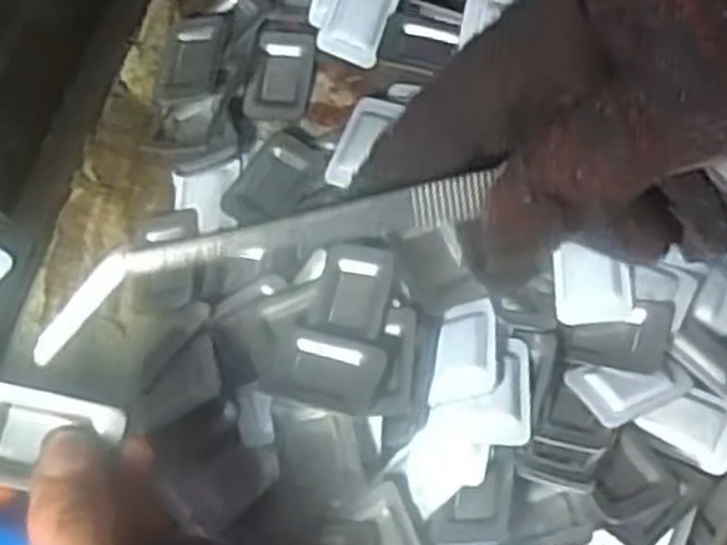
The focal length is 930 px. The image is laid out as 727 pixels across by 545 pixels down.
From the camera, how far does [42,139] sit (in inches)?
14.10

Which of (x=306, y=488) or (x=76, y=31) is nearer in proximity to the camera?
(x=306, y=488)

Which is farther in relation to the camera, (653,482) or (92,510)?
(653,482)

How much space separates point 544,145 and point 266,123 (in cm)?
16.6

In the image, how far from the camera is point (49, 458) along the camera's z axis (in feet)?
0.845

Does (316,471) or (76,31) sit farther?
(76,31)

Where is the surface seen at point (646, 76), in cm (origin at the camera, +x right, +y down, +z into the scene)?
(7.4, -5.1, 23.8)

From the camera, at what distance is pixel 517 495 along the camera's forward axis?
0.305 m

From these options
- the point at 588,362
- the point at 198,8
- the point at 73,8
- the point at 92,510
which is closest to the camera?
the point at 92,510

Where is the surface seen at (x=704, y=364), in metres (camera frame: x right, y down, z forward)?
(0.118, 0.032, 0.319)

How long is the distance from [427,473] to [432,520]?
15 mm

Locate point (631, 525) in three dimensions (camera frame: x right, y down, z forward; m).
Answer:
(0.083, 0.078, 0.288)

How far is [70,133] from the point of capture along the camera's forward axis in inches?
14.53

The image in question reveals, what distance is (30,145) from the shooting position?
1.162 feet

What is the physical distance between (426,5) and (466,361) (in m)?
0.161

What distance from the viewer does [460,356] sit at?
314 millimetres

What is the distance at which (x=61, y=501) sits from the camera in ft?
0.796

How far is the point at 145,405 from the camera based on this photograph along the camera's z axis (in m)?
0.331

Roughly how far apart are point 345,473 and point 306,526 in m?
0.021

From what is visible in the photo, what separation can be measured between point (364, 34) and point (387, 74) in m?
0.019

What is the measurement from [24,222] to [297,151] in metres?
0.105

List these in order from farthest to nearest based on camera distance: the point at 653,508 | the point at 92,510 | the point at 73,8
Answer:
the point at 73,8
the point at 653,508
the point at 92,510

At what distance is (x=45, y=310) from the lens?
0.347 metres
